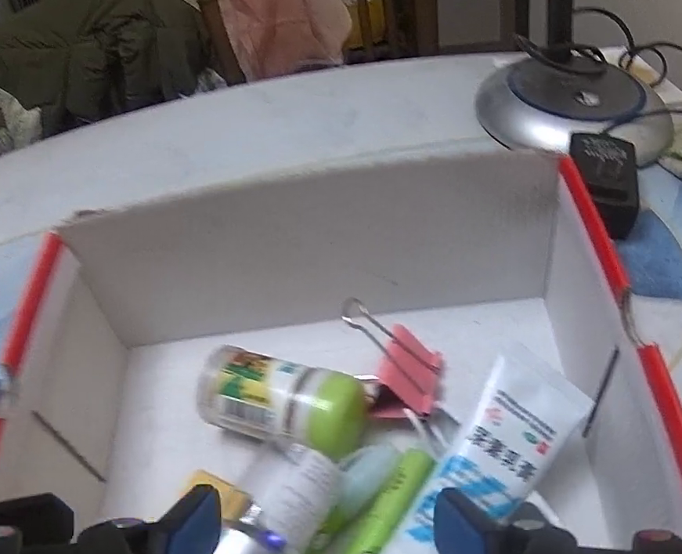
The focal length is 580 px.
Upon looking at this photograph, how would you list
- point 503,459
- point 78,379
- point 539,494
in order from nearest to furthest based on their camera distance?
point 503,459 → point 539,494 → point 78,379

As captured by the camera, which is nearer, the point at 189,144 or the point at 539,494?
the point at 539,494

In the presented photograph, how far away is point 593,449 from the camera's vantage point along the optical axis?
0.264 meters

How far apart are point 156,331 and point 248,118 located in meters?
0.276

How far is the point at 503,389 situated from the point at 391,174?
0.118 m

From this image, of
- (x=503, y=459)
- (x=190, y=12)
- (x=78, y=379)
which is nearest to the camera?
(x=503, y=459)

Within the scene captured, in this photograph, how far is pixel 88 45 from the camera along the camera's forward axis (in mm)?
1144

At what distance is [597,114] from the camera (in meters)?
0.435

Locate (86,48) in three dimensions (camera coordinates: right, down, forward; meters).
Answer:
(-0.555, -0.526, 1.147)

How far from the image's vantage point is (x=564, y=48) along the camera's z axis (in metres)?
0.485

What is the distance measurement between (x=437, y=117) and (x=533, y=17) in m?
0.675

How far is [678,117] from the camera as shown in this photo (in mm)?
471

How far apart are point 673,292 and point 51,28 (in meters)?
1.289

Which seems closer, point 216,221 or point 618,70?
point 216,221

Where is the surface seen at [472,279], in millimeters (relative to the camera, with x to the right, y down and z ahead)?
(77, 0, 338)

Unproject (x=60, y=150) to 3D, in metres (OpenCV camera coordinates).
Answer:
(-0.310, -0.151, 0.592)

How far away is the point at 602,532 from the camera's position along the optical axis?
24.4cm

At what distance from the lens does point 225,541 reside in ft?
0.708

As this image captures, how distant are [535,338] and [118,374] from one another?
0.842 ft

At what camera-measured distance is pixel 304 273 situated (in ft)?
1.088

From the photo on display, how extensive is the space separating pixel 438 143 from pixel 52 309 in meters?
0.334

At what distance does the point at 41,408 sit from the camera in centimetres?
25.2

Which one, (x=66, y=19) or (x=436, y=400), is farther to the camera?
(x=66, y=19)
